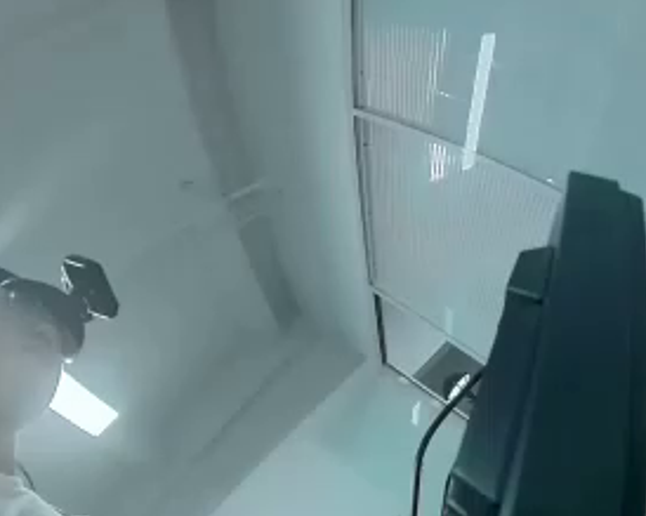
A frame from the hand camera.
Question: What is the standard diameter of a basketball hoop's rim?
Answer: 18 inches (about 46 cm)

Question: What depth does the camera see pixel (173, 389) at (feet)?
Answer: 9.0

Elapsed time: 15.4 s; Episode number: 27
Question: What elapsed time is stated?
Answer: 15.4 s

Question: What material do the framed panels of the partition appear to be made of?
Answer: The panels appear to be made of glass.

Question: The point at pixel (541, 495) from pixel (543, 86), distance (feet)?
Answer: 3.9

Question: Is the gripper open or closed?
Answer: It cannot be determined from the photo.

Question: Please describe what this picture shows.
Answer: The picture shows a tilted, upward view of a room with a bright ceiling light, a framed partition, a large dark object with a cable near it on the right, and part of a person wearing dark headgear on the left.

